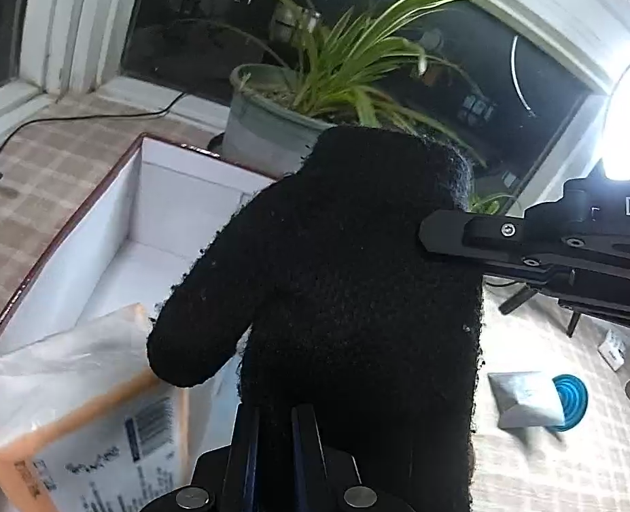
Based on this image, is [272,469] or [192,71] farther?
[192,71]

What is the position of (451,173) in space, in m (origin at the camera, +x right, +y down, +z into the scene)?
(0.062, -0.038, 0.182)

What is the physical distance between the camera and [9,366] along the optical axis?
111 mm

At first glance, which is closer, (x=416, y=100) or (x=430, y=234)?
(x=430, y=234)

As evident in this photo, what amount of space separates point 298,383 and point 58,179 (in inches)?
13.75

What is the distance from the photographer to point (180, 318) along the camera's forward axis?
137 mm

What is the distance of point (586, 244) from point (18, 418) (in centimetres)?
18.5

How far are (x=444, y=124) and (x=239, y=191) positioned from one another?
36.9 centimetres

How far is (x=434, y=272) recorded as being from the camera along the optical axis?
6.11 inches

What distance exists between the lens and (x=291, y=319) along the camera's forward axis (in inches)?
5.81

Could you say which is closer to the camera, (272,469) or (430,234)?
(272,469)

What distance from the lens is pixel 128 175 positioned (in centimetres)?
26.6

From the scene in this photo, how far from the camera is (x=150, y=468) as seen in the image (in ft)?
0.482

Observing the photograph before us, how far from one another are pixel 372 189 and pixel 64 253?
6.14 inches

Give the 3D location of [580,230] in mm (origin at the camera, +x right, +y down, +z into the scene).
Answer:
(81, -10, 110)

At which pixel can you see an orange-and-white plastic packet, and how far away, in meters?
(65, 413), 0.108 meters

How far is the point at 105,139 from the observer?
438 millimetres

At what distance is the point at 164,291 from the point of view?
30.8cm
